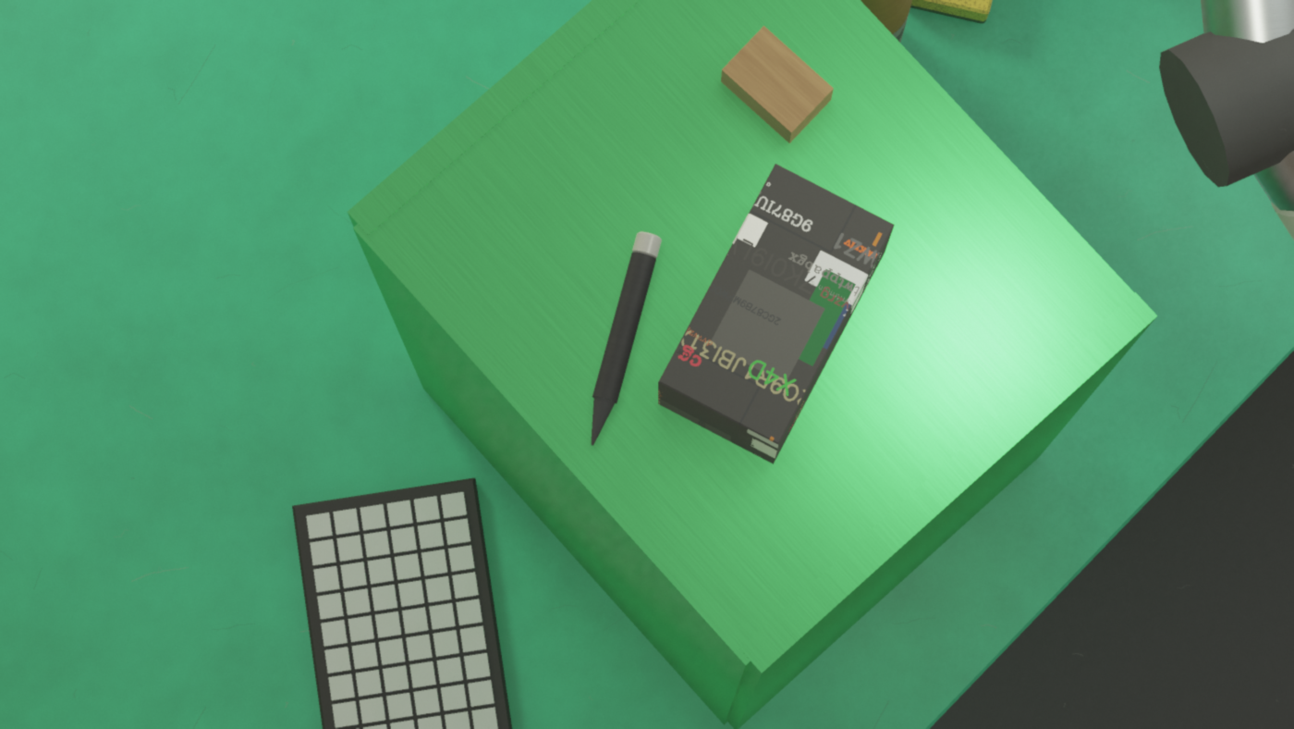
Prompt: Give me the depth of the spot at (1059, 490). A rough figure will do.
Response: about 7 ft

Prompt: Give me the depth of the spot at (408, 712). A rough figure will do.
Response: about 7 ft

Prompt: Give me the depth of the block at (776, 84). A rough figure will do.
Response: about 6 ft

